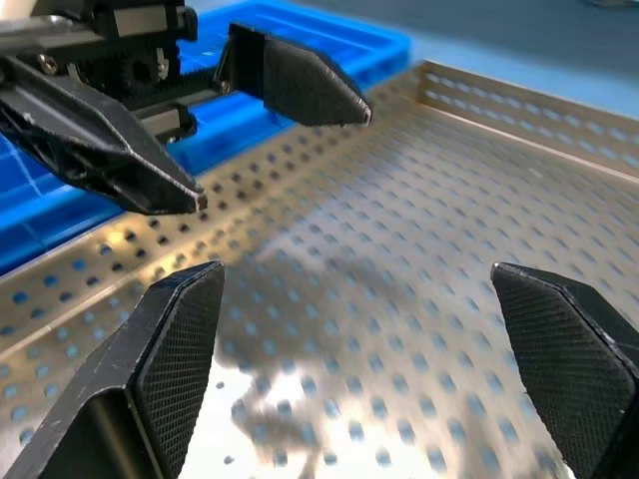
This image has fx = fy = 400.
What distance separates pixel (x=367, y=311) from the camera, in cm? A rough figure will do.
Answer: 21 centimetres
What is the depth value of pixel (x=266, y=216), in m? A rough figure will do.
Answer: 0.27 metres
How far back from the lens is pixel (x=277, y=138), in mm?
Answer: 267 millimetres
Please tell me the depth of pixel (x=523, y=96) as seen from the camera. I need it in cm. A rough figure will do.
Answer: 30 centimetres
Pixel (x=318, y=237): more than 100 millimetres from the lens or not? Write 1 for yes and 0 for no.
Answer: 1
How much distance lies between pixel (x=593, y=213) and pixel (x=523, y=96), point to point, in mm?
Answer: 108 millimetres
